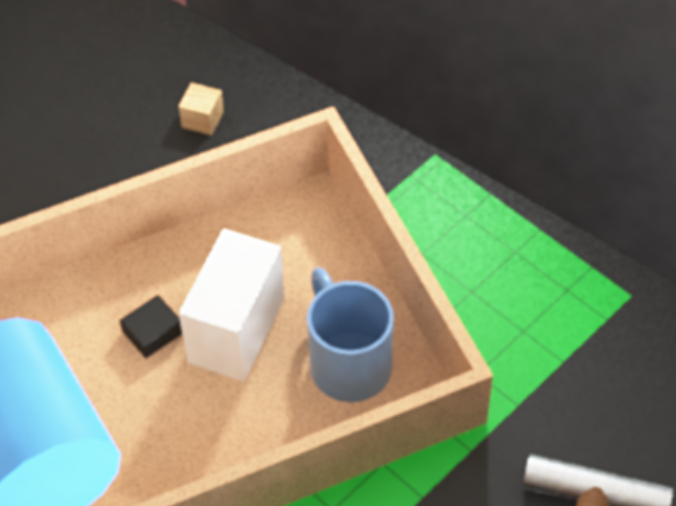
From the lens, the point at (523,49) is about 1.72 m away.
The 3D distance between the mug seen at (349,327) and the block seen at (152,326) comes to 0.17 m.
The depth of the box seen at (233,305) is 1.25 m.
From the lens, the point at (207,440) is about 1.27 m away.
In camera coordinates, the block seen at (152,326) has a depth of 1.31 m.
